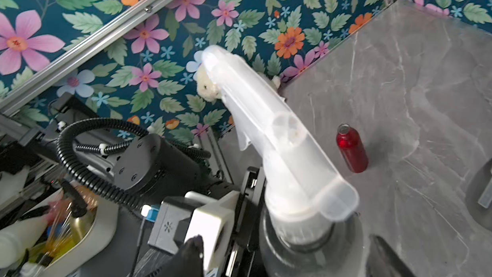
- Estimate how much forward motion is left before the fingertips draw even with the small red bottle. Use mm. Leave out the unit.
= 364
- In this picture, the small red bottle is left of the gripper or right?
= right
